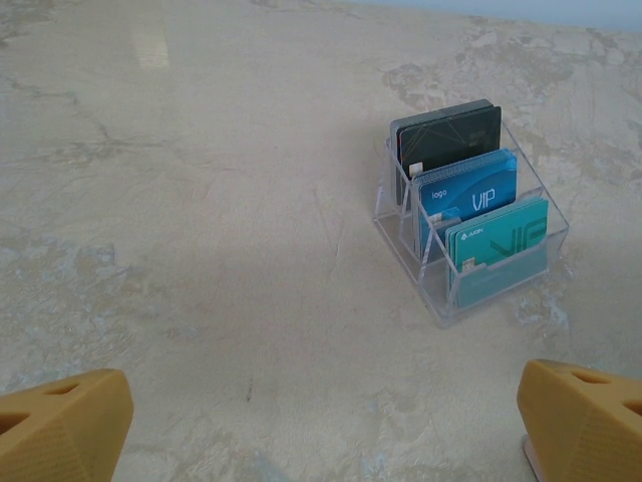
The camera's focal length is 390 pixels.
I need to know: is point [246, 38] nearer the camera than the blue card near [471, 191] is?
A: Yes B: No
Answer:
B: No
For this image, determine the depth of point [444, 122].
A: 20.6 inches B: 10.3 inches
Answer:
B: 10.3 inches
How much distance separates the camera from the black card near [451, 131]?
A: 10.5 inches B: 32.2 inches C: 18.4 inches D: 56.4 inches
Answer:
A: 10.5 inches
